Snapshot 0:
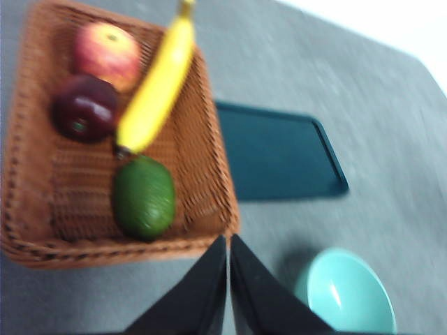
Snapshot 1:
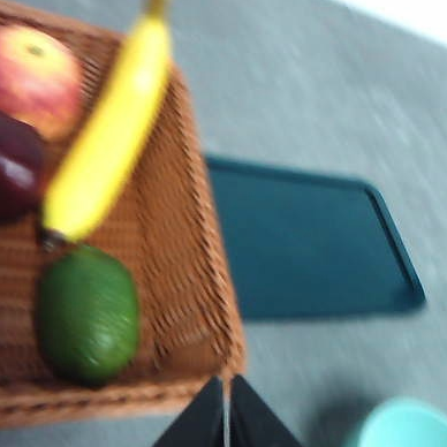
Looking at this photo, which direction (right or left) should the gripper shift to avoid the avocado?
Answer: Right.
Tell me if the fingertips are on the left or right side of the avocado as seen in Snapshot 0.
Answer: Right.
